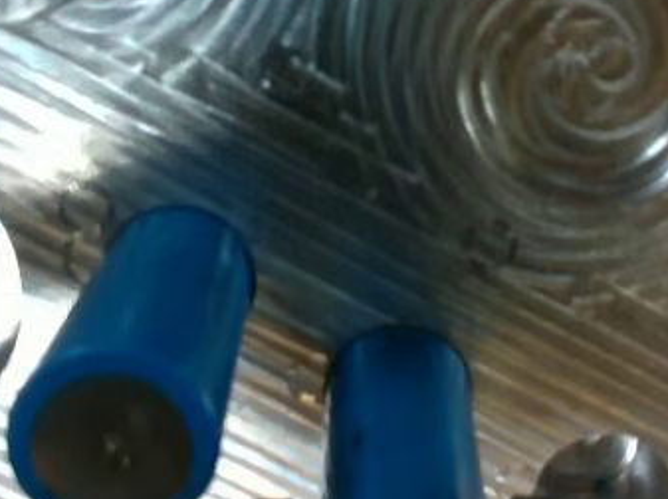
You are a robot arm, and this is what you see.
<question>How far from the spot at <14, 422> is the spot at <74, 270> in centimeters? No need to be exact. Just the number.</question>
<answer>5</answer>
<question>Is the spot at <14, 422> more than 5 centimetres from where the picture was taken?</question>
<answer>yes</answer>
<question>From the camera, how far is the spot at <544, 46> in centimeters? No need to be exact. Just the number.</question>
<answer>14</answer>
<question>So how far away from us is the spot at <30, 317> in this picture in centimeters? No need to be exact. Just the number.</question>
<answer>15</answer>
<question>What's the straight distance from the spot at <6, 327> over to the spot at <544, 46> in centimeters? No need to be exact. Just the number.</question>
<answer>7</answer>
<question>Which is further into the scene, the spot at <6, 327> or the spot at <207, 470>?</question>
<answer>spot at <6, 327></answer>
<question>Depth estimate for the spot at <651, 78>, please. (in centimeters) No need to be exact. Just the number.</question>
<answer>14</answer>
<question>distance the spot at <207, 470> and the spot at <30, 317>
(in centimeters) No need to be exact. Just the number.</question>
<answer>5</answer>
